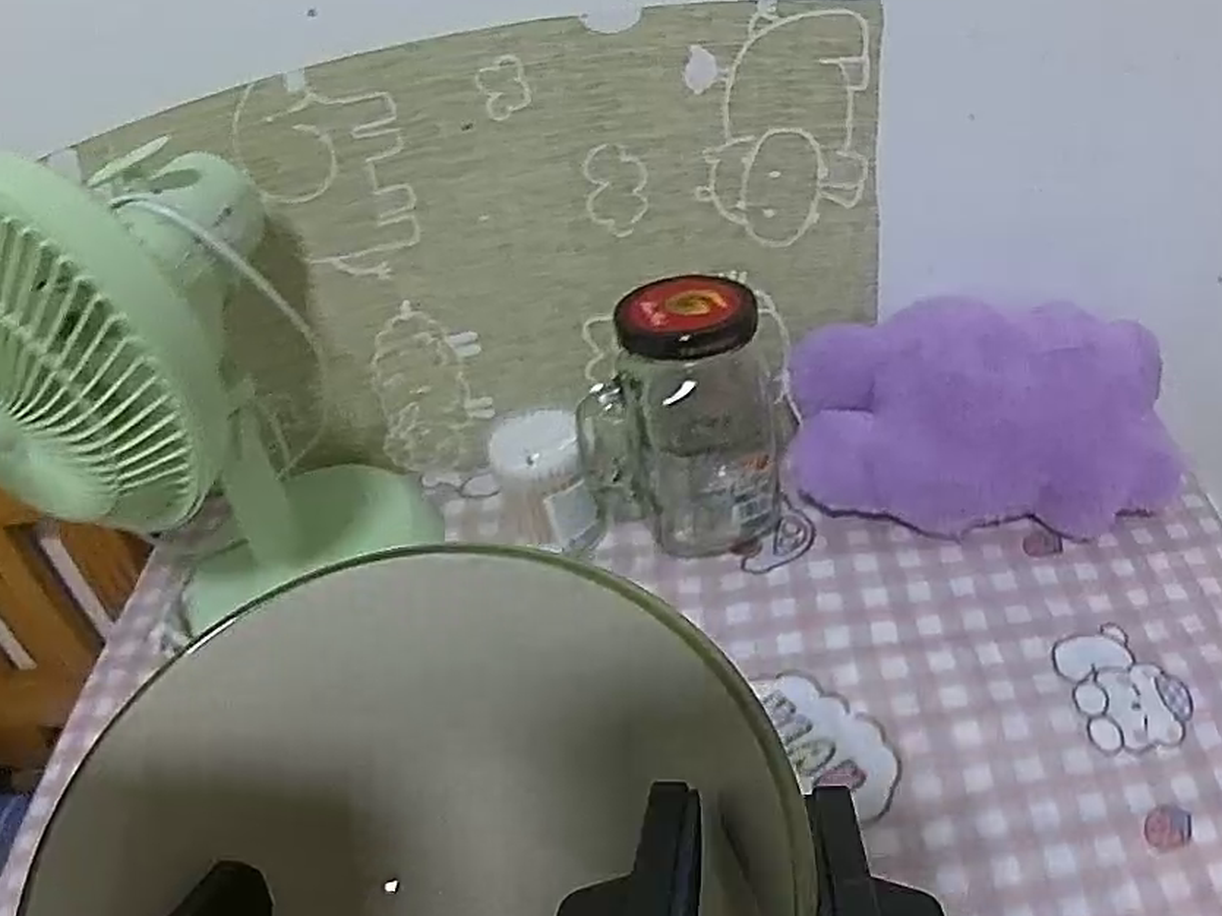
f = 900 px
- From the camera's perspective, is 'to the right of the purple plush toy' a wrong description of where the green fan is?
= yes
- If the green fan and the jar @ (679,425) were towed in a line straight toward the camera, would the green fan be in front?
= yes
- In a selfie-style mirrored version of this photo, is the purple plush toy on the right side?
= no
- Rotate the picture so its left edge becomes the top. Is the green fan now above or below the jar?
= above
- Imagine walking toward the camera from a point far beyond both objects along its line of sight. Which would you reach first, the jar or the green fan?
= the jar
